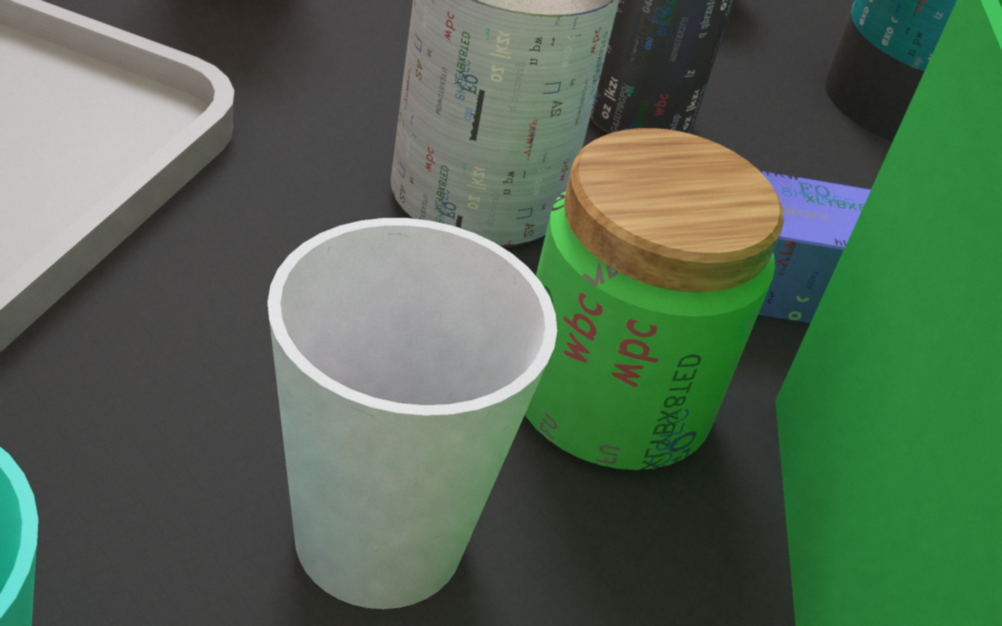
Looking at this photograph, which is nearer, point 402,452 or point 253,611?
point 402,452

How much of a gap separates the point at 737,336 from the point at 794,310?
0.365ft

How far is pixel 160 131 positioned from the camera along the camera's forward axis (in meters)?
0.496

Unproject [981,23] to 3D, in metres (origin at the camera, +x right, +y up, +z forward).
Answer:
(0.124, 0.075, 0.313)

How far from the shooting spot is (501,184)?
45.3 cm

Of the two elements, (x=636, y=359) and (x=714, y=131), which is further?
(x=714, y=131)

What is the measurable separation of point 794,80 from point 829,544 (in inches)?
13.13

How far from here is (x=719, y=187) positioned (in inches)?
14.43

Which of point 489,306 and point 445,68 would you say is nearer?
point 489,306

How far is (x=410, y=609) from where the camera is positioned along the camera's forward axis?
0.350 metres

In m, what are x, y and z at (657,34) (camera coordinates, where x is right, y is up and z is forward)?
(0.066, 0.118, 0.510)

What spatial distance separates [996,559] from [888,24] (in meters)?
0.378

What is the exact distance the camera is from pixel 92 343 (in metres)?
0.407

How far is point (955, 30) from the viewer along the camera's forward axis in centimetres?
33.0

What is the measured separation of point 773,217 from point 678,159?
3.6 centimetres

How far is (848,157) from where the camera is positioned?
1.884ft

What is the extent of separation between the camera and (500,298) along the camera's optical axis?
0.331m
